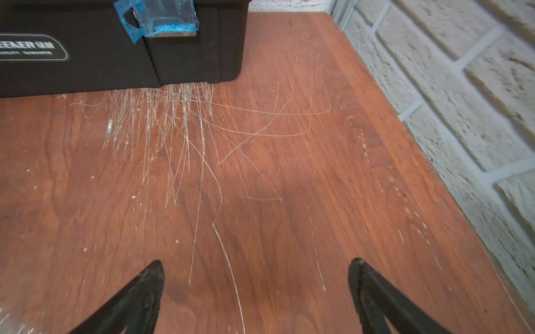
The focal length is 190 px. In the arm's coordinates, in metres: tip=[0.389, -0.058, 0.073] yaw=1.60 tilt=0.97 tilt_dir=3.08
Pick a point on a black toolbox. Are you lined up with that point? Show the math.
Black toolbox: at (67, 48)
Going straight down, the gripper lands at: (252, 273)
Error right in the picture ≈ -0.167 m
Error up in the picture ≈ 0.155 m
Picture right, in the arm's axes = (cos(yaw), sin(yaw)) = (cos(1.60), sin(1.60)) = (-0.029, 1.000)
Picture up, in the arm's axes = (-sin(yaw), cos(yaw)) = (-1.000, -0.029)
Move = error right × picture right + error up × picture up = -0.167 × (-0.029, 1.000) + 0.155 × (-1.000, -0.029) = (-0.150, -0.171) m
Goal = tip + move = (0.389, -0.058) + (-0.150, -0.171) = (0.239, -0.229) m
Length of the move = √((-0.150)² + (-0.171)²) = 0.227 m
Lined up (within 0.02 m)? 0.227 ≥ 0.02, so no
